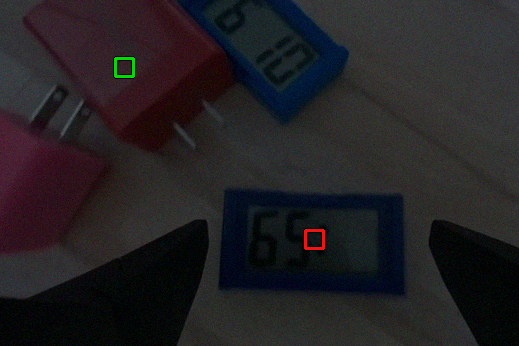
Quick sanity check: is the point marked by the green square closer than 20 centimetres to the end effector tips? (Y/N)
Y
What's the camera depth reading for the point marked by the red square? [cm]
10.5 centimetres
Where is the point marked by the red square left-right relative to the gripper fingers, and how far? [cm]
Left: 0.2 centimetres
